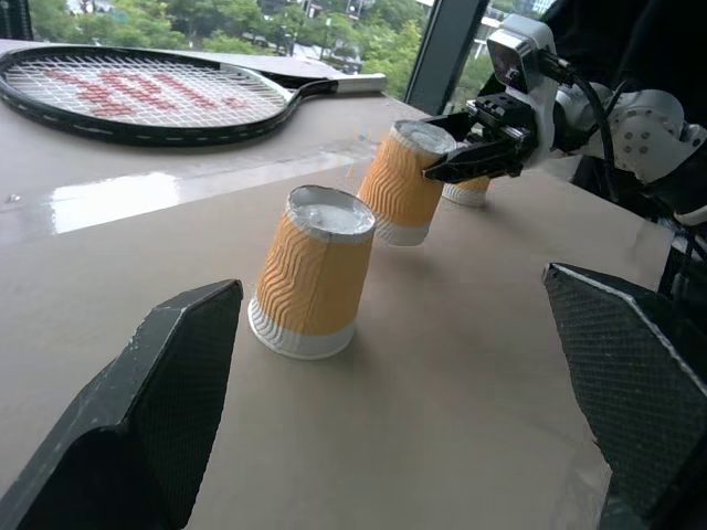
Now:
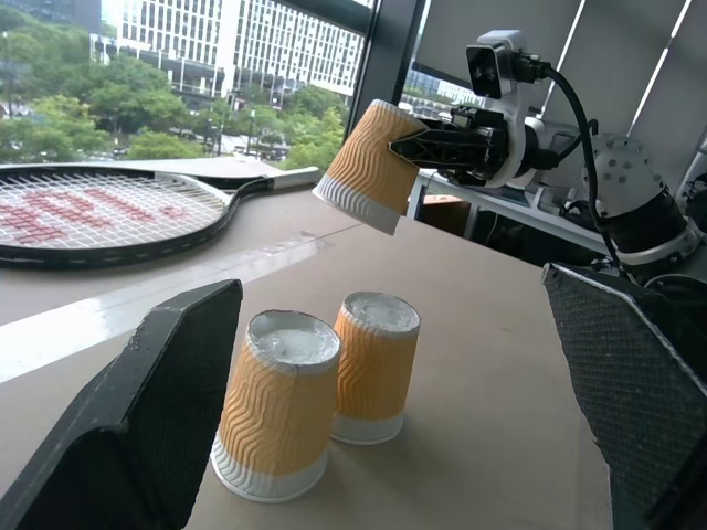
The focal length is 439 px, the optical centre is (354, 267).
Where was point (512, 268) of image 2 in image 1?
[576, 198]
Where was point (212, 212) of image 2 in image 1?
[272, 107]
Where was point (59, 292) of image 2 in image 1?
[125, 162]
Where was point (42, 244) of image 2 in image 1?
[113, 118]
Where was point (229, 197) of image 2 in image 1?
[290, 94]
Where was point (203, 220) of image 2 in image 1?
[263, 113]
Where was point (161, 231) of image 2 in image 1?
[222, 119]
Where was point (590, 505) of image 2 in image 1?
hidden
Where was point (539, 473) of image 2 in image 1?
[560, 381]
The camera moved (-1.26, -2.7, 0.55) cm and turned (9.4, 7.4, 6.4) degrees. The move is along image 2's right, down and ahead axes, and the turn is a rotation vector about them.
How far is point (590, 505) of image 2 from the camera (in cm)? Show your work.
Same point in image 1: hidden, so can't triangulate
Estimated depth ≈ 28.2 cm
